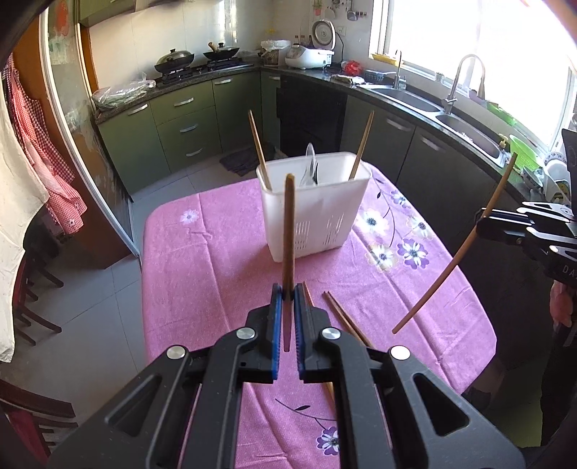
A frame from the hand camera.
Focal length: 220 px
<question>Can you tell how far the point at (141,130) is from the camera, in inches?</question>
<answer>Around 46.3 inches.</answer>
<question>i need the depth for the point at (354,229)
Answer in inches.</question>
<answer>Around 16.4 inches.</answer>
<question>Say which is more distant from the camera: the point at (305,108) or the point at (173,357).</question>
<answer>The point at (305,108).</answer>
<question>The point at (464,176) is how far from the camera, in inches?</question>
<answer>Around 24.8 inches.</answer>
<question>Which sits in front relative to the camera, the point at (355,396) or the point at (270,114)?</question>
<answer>The point at (355,396).</answer>
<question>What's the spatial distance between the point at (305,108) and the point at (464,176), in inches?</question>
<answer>Around 38.7 inches.</answer>
